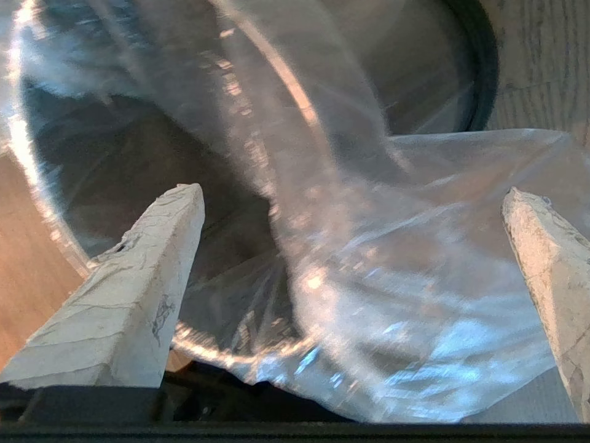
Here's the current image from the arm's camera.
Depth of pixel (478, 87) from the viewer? It's roughly 37.7 centimetres from the lens.
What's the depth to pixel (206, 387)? It's 53.7 centimetres away.
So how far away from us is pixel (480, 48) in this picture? Pixel (480, 48) sits about 36.2 centimetres away.
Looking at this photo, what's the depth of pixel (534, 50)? It's 34.3 centimetres away.
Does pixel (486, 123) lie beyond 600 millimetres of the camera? Nope
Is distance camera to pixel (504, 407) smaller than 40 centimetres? Nope
